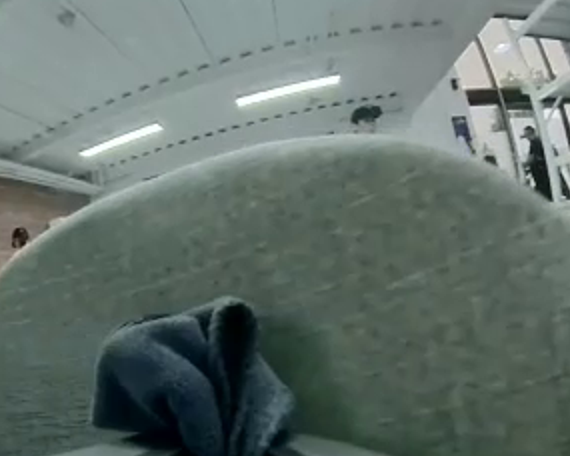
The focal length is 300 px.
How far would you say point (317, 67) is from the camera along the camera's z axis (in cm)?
376.1

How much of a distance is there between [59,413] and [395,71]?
4906 millimetres

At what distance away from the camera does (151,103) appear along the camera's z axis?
336.4cm

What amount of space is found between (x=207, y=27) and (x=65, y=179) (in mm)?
3376

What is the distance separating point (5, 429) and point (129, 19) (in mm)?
3113

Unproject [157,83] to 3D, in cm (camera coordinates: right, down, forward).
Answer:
(-143.8, -177.6, 330.7)

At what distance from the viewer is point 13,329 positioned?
0.11 meters

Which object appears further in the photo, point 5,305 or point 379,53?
point 379,53

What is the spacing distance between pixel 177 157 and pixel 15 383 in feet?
17.97

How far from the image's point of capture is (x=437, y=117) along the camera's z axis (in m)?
5.03

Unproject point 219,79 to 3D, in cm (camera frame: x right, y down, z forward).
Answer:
(-69.6, -172.3, 333.0)

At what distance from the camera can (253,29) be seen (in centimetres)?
288.2

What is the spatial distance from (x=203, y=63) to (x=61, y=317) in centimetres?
373.5

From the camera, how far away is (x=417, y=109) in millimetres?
5023

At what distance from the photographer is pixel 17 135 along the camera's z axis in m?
3.07

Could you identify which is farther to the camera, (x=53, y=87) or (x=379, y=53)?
(x=379, y=53)

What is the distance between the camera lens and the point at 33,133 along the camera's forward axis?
10.531ft

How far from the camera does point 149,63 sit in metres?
2.90

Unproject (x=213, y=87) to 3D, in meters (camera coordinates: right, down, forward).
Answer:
(-0.788, -1.678, 3.424)

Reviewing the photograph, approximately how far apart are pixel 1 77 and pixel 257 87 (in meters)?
2.98

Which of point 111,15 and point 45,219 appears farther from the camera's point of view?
point 45,219

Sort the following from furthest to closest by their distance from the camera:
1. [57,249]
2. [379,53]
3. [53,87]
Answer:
[379,53]
[53,87]
[57,249]

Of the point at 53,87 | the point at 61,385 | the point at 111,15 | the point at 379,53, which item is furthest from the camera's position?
the point at 379,53
